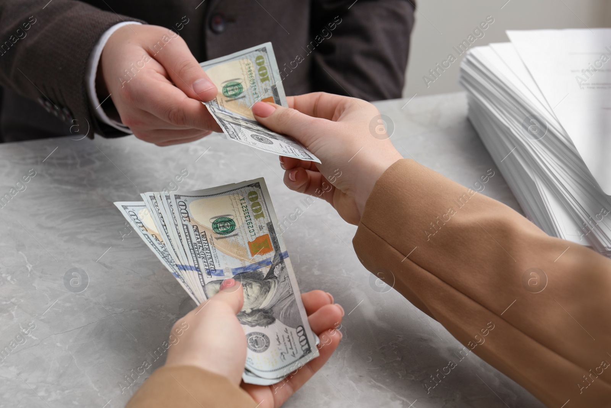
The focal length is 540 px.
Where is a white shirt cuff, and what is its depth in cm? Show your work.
Location: (92, 77)
Opposite edges: (102, 120), (104, 31)
Apparent span = sqrt((104 - 102)^2 + (120 - 31)^2) = 89 px
Actual span: about 8.0 cm
Depth = focal length * actual span / apparent span = 540 * 8.0 / 89 = 48.5 cm
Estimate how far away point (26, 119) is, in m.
0.66
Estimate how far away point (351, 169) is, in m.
0.41
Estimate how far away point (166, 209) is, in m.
0.39
